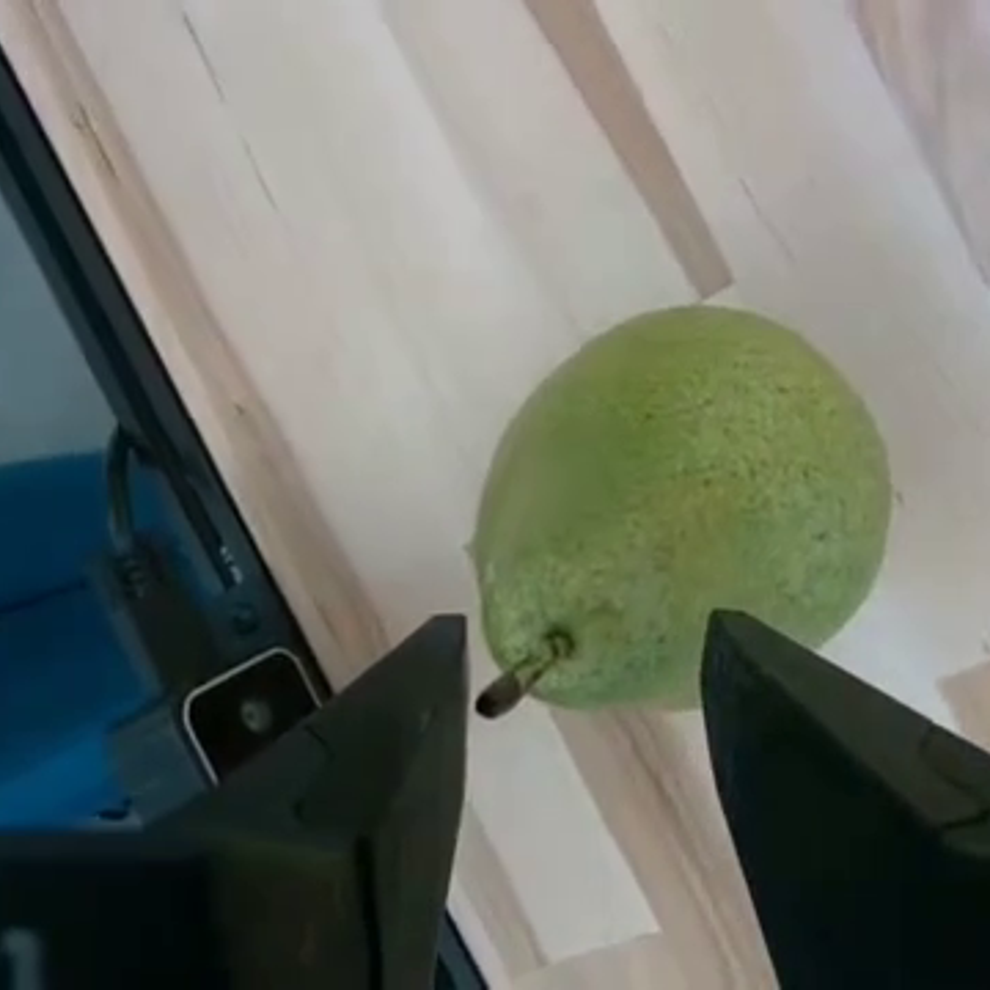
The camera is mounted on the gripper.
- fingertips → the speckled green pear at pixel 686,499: 1.5 in
